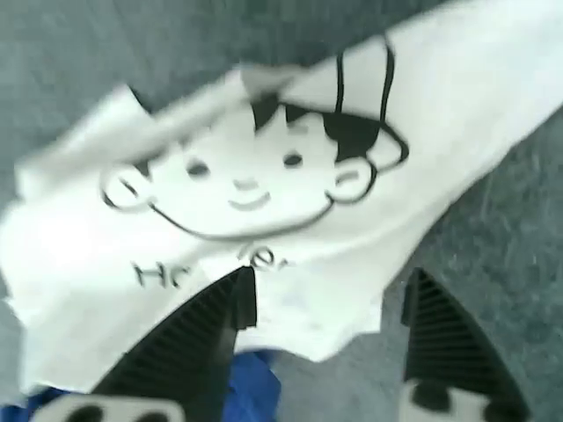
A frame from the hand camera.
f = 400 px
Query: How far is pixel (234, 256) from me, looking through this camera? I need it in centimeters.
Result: About 21.2 centimeters.
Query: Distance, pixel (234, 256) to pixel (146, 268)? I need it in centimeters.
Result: About 5.2 centimeters.
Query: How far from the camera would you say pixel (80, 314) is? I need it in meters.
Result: About 0.241 meters.
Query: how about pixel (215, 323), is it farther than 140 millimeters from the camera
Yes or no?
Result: No.
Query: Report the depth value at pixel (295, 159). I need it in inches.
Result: About 8.0 inches.
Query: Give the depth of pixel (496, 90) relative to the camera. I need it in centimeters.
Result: About 18.7 centimeters.
